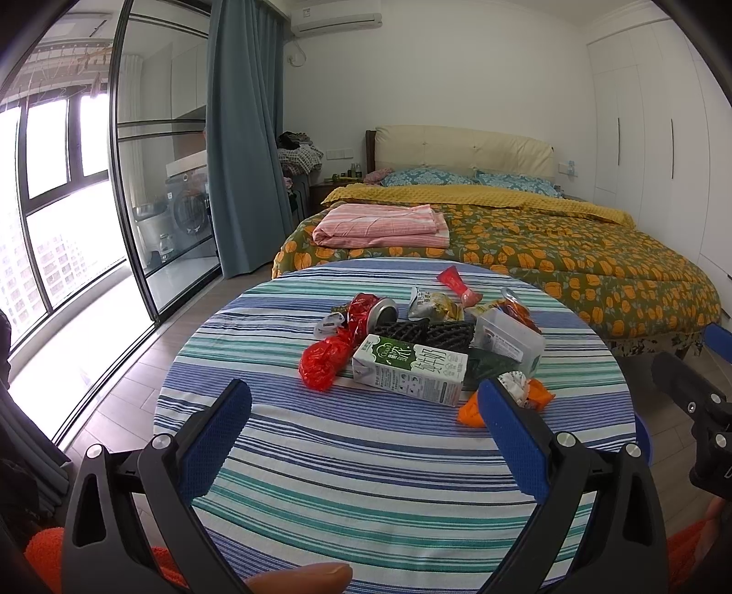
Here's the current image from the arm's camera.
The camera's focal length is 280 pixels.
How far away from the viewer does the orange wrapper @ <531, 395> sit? Approximately 24.5 cm.
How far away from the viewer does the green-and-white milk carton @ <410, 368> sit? Approximately 27.4 cm.
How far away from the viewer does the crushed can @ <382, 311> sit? Approximately 35.2 cm.
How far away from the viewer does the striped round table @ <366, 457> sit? Approximately 22.6 cm.
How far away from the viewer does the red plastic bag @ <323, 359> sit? Approximately 30.9 cm.
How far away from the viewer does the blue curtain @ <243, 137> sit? Approximately 149.2 cm.
